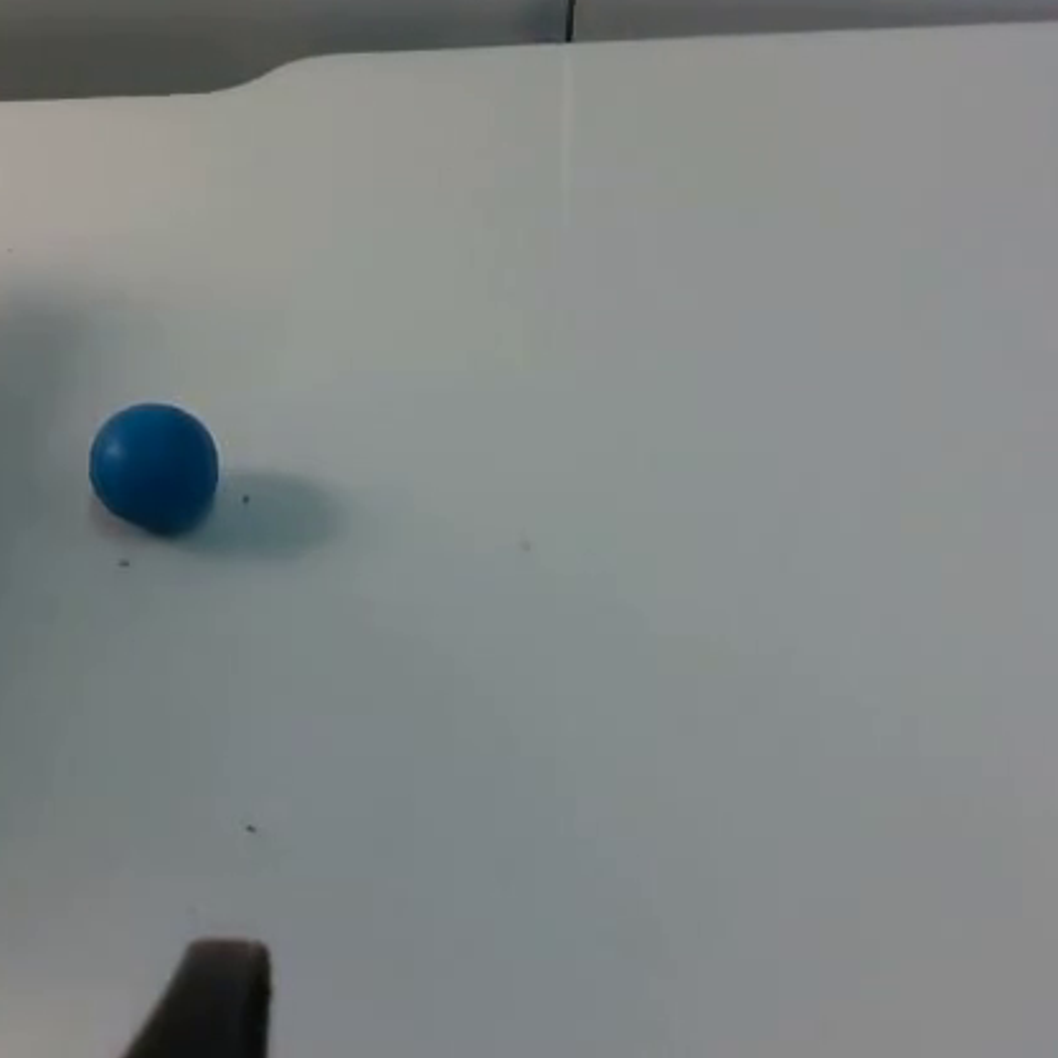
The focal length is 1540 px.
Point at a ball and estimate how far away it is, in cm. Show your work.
Position in the image: (153, 465)
Opposite edges: (154, 404), (154, 536)
Apparent size = 536 - 404 = 132 px
True size ~ 4.5 cm
Distance from the camera = focal length * true size / apparent size = 1540 * 4.5 / 132 = 52.5 cm
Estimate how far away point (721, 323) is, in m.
0.596
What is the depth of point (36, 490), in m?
0.551
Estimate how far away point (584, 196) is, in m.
0.659
